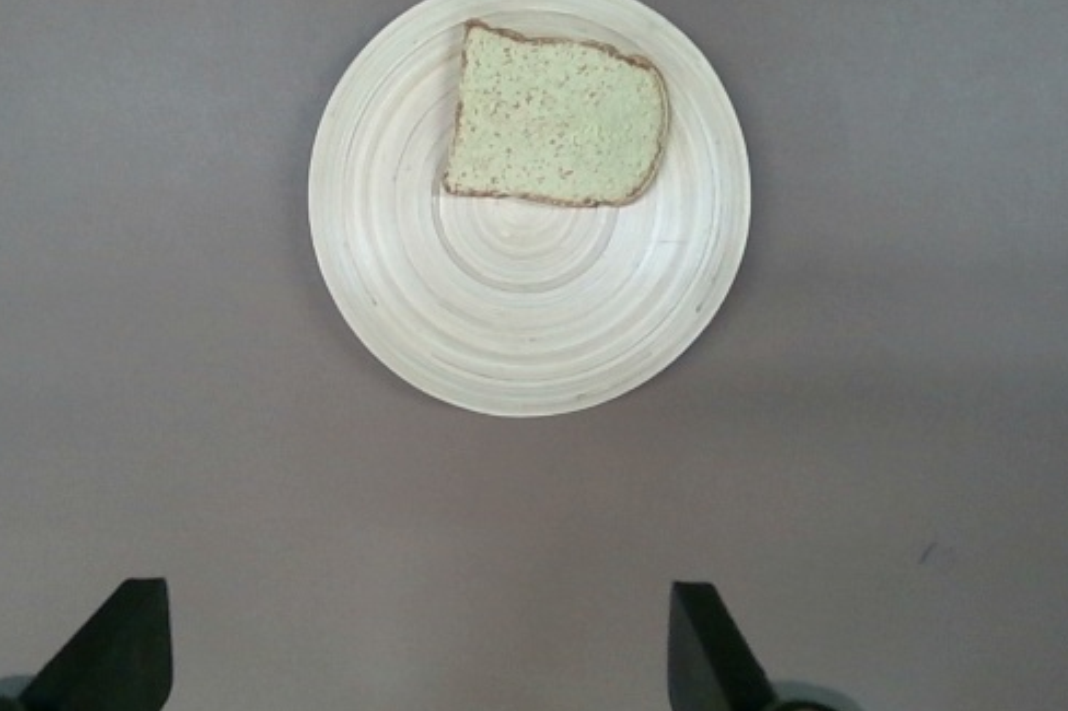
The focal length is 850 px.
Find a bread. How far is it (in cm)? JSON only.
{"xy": [561, 117], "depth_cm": 57.2}
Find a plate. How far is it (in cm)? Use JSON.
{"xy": [513, 307], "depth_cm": 62.1}
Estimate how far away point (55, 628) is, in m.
0.70
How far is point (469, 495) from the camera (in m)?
0.66
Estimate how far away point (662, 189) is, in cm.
58.5
